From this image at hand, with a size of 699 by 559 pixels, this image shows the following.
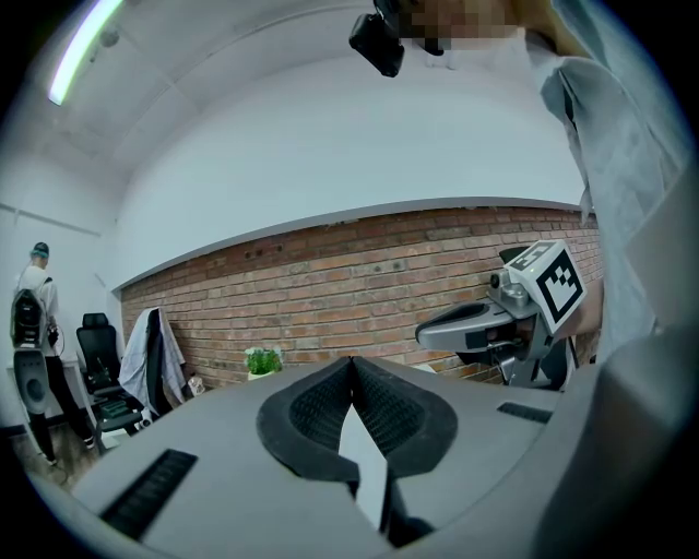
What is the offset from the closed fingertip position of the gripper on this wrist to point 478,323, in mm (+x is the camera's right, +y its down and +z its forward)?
(129, -4, 32)

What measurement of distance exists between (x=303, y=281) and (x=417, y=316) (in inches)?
21.47

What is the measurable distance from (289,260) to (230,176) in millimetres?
599

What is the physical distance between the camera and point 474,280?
2.190 feet

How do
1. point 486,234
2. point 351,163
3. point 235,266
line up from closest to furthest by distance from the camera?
point 351,163
point 486,234
point 235,266

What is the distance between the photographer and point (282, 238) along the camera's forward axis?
2.600 ft

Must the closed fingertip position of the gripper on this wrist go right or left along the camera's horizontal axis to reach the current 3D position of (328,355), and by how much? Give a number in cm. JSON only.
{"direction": "left", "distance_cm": 9.8}

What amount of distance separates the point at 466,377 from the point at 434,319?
76.8cm

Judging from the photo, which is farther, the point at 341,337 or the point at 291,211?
the point at 341,337

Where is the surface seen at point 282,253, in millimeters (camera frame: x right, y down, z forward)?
(-326, -115, 784)

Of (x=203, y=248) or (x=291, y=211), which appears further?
(x=203, y=248)

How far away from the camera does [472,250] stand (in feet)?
2.240

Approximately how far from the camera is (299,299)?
0.749m

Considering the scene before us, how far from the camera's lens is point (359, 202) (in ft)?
2.001

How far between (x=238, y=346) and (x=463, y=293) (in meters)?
1.171

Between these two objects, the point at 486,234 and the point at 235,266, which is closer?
the point at 486,234

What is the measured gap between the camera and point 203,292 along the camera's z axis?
32.39 inches

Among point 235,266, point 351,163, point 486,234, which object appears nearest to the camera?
point 351,163

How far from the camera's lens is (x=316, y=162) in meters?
0.647

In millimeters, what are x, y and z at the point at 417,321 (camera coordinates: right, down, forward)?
(307, 197, 680)

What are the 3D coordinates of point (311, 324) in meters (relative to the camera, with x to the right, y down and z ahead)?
(-0.166, 0.221, 0.730)

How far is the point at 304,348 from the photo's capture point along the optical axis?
28.42 inches

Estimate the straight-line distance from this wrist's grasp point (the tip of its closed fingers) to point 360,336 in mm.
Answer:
629

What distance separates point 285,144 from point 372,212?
589mm

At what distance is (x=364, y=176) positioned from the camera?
0.615 m

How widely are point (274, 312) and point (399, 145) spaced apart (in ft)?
3.202

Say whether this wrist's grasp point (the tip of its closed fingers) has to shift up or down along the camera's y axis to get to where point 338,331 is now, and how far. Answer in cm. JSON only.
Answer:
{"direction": "down", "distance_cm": 19.1}
